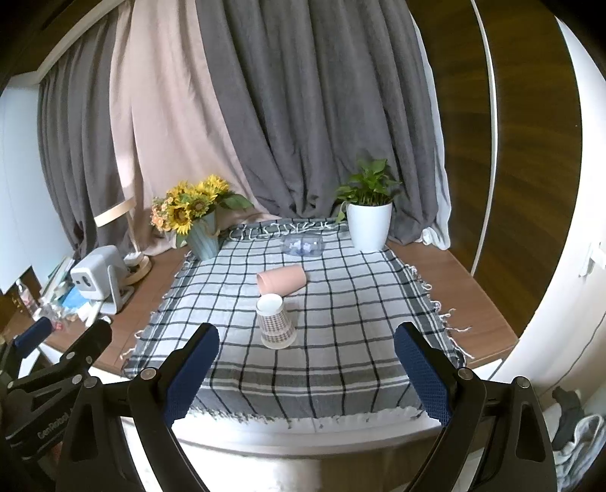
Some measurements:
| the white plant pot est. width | 12.0 centimeters |
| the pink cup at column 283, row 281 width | 6.8 centimeters |
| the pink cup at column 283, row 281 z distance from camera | 52.9 centimeters |
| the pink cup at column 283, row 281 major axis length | 11.8 centimeters |
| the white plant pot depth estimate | 63.0 centimeters |
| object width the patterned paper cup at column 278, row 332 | 5.4 centimeters |
